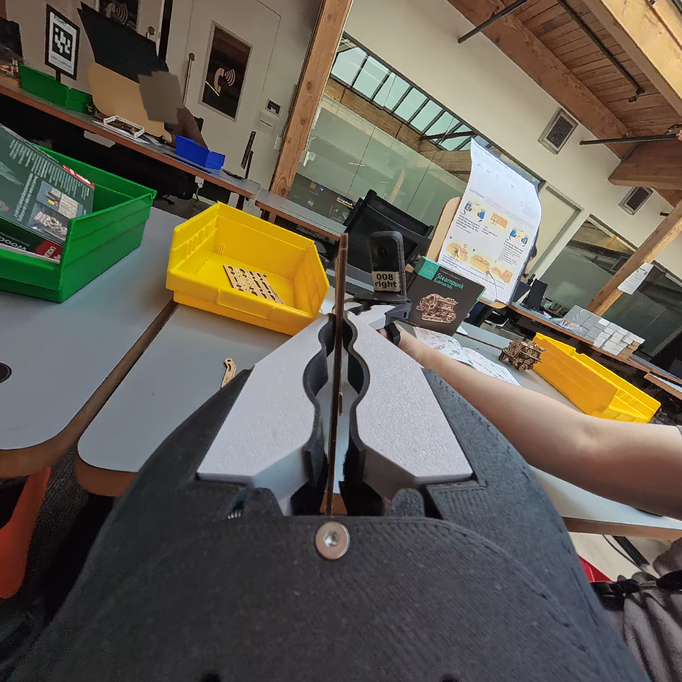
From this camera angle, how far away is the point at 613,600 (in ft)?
1.036

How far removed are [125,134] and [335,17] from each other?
1848 millimetres

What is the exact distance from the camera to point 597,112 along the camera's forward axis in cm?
401.4

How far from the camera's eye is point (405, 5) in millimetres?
3142

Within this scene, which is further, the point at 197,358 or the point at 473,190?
the point at 473,190

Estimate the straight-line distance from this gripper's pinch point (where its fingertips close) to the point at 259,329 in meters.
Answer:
0.314

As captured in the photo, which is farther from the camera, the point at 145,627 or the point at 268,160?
the point at 268,160

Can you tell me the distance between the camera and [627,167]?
4431 millimetres

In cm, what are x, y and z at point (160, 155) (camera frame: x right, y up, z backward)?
(-97.0, 100.0, -153.9)

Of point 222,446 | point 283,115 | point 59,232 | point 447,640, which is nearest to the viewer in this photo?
point 447,640

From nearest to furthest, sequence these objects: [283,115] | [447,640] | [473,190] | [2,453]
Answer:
1. [447,640]
2. [2,453]
3. [473,190]
4. [283,115]

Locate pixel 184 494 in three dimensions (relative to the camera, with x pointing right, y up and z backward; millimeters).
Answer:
(-33, -33, -61)

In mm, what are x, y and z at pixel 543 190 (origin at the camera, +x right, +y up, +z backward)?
(3256, 2427, -4605)

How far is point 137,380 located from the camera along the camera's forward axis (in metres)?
0.273

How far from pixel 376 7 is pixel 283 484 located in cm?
476.4

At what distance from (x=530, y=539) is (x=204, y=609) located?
57 millimetres

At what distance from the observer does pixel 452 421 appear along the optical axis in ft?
0.253

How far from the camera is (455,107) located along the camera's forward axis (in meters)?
3.725

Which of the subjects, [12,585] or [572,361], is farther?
[572,361]

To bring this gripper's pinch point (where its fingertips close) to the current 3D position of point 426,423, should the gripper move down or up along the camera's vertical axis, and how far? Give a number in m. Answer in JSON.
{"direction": "down", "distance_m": 0.036}

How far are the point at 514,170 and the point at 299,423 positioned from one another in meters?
1.146

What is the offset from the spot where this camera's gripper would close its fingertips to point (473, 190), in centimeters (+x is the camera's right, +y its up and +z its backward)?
(37.1, 40.6, -64.7)

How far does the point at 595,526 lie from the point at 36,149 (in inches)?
37.71

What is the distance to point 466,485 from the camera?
2.46 inches

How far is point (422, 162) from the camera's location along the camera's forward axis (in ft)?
13.523

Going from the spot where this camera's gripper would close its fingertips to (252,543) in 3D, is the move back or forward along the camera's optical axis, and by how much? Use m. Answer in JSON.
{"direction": "back", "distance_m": 0.103}

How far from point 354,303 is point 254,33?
4.898 metres
